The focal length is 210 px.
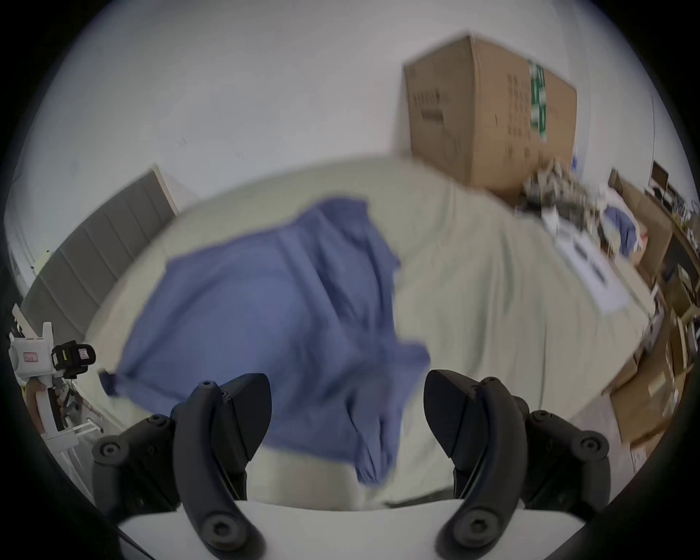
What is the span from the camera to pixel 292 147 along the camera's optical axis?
0.92 metres

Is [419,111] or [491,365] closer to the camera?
[491,365]

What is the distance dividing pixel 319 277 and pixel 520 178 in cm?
72.8

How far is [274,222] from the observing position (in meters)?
0.52

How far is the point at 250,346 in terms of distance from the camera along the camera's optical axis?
0.25m

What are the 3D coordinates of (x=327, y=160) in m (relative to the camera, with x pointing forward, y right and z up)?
(0.995, -0.122, 0.647)

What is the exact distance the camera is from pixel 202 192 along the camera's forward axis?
39.54 inches

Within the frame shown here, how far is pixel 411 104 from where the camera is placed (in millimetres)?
781

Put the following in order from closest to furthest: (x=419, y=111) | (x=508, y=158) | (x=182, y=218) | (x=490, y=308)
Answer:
(x=490, y=308), (x=508, y=158), (x=419, y=111), (x=182, y=218)

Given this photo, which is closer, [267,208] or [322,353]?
[322,353]

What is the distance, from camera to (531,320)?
8.92 inches

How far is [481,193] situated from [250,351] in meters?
0.71

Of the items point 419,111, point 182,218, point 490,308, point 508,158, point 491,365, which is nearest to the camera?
point 491,365

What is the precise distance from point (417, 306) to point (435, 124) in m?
0.81

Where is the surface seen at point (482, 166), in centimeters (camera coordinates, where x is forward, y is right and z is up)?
(48.2, 40.2, 34.8)

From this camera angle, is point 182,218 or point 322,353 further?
point 182,218

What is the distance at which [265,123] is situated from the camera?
2.656ft

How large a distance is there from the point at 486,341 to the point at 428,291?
4.41 inches

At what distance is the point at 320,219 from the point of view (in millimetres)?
429

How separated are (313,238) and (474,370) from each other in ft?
1.13

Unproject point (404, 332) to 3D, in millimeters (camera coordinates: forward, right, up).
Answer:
(258, 70, -67)

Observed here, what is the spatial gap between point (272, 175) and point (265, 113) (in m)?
0.35

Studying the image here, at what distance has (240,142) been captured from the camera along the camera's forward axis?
85.4cm
